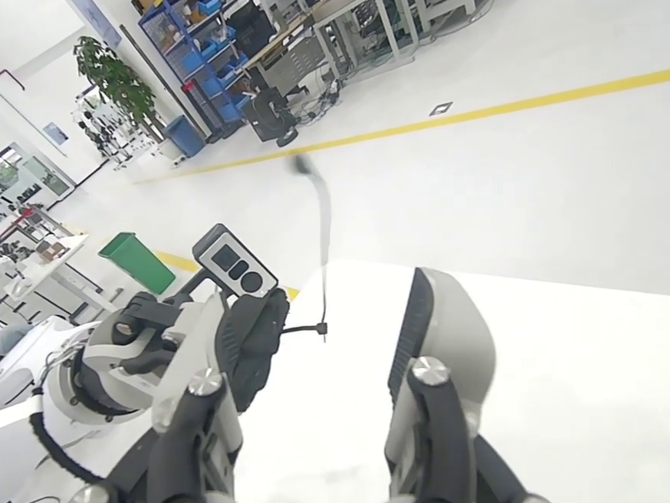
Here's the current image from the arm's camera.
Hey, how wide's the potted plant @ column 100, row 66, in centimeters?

Somewhere near 49.9 centimeters.

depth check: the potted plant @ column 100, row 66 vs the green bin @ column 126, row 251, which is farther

The more distant is the potted plant.

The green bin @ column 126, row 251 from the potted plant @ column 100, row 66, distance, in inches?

Approximately 137.9 inches.

